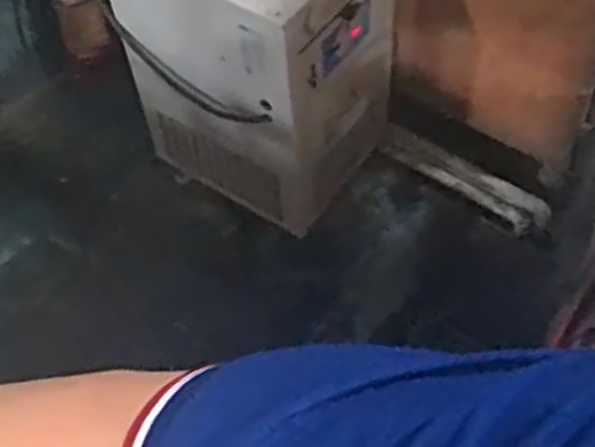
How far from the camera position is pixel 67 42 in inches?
79.30

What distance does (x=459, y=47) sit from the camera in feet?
5.037

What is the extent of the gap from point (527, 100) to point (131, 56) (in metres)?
0.796

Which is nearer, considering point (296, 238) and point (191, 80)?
point (191, 80)

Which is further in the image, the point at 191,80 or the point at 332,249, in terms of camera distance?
the point at 332,249

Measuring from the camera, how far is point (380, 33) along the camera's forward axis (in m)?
1.548

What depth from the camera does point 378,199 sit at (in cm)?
182.0

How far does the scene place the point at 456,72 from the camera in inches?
62.56

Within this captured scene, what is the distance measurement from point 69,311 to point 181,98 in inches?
21.65

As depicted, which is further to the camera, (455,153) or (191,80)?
(455,153)

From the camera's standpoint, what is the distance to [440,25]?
1.525 meters

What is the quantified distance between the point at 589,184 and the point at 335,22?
1.931ft

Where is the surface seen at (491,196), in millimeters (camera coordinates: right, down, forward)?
(422, -63, 1702)

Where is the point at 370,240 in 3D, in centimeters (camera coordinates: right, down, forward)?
(15.9, 3.3, 170.6)

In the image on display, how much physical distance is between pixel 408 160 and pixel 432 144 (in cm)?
6.8

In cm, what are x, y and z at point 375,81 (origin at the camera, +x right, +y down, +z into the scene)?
(16.4, -30.0, 162.9)

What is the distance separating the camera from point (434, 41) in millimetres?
1560

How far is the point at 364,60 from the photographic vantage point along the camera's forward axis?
1.539 metres

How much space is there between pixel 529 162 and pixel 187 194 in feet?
2.508

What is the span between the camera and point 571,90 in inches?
57.19

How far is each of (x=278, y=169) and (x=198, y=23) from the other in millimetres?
342
